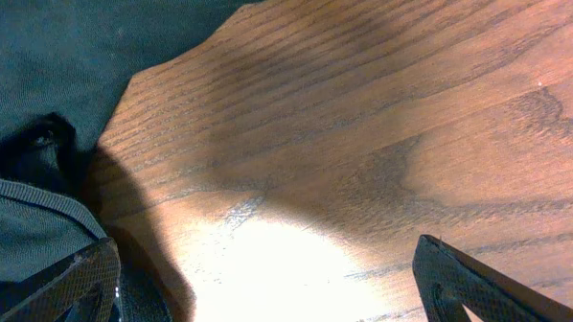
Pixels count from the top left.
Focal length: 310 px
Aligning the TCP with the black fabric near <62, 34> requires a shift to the left.
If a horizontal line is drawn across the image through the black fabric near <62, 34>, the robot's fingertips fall below it.
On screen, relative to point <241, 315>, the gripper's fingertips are higher.
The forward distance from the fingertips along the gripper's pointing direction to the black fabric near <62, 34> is 10.5 cm.
